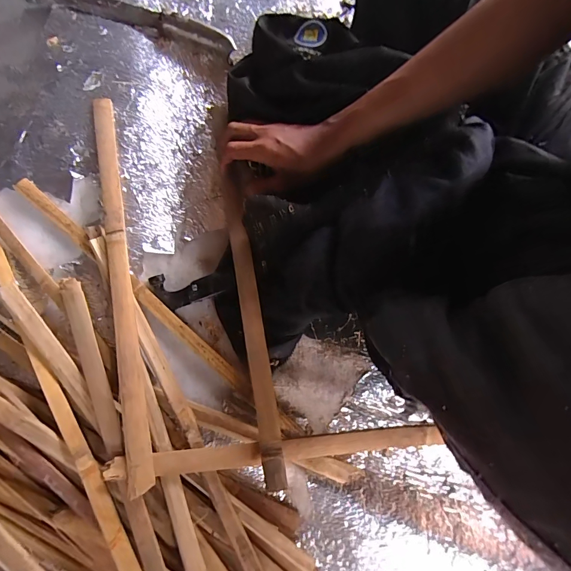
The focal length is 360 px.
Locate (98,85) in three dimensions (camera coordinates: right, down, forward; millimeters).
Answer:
(-281, -298, 502)

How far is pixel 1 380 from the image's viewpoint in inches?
15.20

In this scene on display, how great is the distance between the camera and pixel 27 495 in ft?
1.257

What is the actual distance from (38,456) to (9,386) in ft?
0.282

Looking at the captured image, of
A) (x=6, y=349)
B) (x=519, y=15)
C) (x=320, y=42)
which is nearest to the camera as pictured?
(x=519, y=15)

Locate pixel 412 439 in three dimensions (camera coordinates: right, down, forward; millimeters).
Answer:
(148, 186, 469)

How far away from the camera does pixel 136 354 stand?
40.6 cm

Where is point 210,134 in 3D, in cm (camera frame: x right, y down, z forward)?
(-12.1, -23.5, 54.7)

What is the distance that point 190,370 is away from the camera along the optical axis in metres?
0.465

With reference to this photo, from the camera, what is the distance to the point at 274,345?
46.6 centimetres

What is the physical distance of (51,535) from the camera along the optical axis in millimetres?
384

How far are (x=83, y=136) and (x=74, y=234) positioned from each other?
0.472 ft

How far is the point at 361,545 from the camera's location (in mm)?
457

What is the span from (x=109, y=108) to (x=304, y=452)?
528 mm

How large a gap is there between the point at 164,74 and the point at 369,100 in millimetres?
323

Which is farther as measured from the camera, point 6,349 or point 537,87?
point 537,87

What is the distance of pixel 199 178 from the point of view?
0.527m

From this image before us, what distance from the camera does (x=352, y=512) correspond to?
1.511 ft

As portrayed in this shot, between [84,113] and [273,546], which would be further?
[84,113]

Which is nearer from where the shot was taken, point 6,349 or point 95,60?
point 6,349

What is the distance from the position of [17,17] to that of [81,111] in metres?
0.250

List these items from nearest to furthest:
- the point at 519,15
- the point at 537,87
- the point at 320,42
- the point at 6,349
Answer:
the point at 519,15 < the point at 6,349 < the point at 537,87 < the point at 320,42

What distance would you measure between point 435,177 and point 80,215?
430mm
